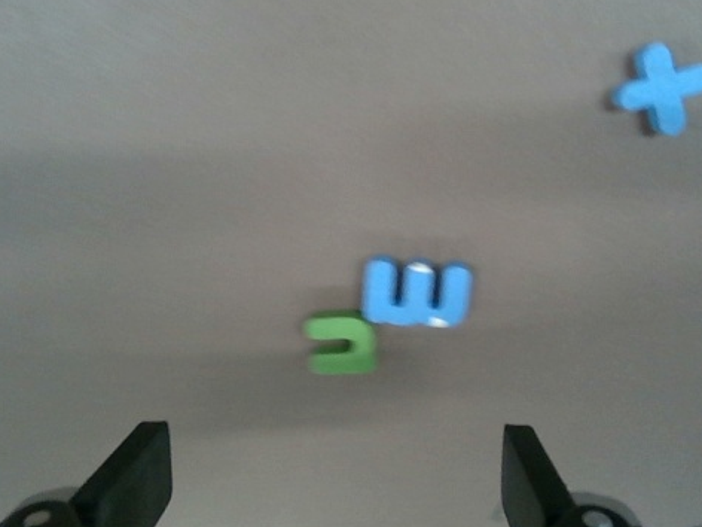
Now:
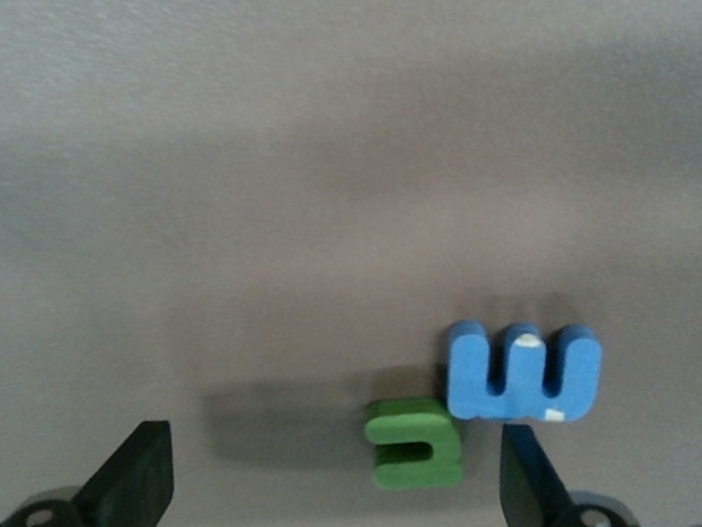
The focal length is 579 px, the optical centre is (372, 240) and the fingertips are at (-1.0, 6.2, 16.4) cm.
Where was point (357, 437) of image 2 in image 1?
[299, 336]
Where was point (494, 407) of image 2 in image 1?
[397, 314]
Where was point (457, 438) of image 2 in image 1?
[371, 337]
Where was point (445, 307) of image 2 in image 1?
[364, 244]
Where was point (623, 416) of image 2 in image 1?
[485, 325]
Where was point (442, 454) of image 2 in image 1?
[360, 348]
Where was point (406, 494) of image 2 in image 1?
[335, 379]
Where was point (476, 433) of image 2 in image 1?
[383, 333]
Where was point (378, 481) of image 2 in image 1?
[313, 368]
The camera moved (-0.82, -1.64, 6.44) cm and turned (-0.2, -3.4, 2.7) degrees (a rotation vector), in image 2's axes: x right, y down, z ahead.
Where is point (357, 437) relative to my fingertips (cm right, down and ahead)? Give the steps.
Match in image 1: (299, 336)
Lens distortion: small
Corrected for the turn = (299, 336) rotated by (0.2, 3.4, -2.7) degrees = (338, 336)
Parallax in y = 336 - 437 = -101 px
Pixels from centre = 336 - 240 = 96 px
Depth = (focal length * move down - pixels from centre * move ahead) / parallax = (579 * (-1.64) - 96 * 6.44) / (-101) = (-949.56 - 618.24) / (-101) = -1567.8 / (-101) = 15.5 cm
Right of the camera = (x - centre x) * depth / focal length = (357 - 372) * 15.5 / 579 = -0.4 cm
Down from the camera = (y - centre y) * depth / focal length = (437 - 240) * 15.5 / 579 = 5.3 cm
Offset = (right, down, depth) - fingertips = (-0.4, 5.3, 15.5) - (-1.0, 6.2, 16.4) = (0.6, -0.9, -0.9) cm
Would closing now pinch that exact spot? yes
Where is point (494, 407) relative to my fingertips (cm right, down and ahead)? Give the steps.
Match in image 1: (397, 314)
Lens distortion: small
Corrected for the turn = (397, 314) rotated by (0.2, 3.4, -2.7) degrees = (435, 310)
Parallax in y = 310 - 407 = -97 px
Pixels from centre = 310 - 240 = 70 px
Depth = (focal length * move down - pixels from centre * move ahead) / parallax = (579 * (-1.64) - 70 * 6.44) / (-97) = (-949.56 - 450.8) / (-97) = -1400.36 / (-97) = 14.4 cm
Right of the camera = (x - centre x) * depth / focal length = (494 - 372) * 14.4 / 579 = 3.0 cm
Down from the camera = (y - centre y) * depth / focal length = (407 - 240) * 14.4 / 579 = 4.2 cm
Offset = (right, down, depth) - fingertips = (3.0, 4.2, 14.4) - (-1.0, 6.2, 16.4) = (4.0, -2.0, -2.0) cm
Would closing now pinch that exact spot? no
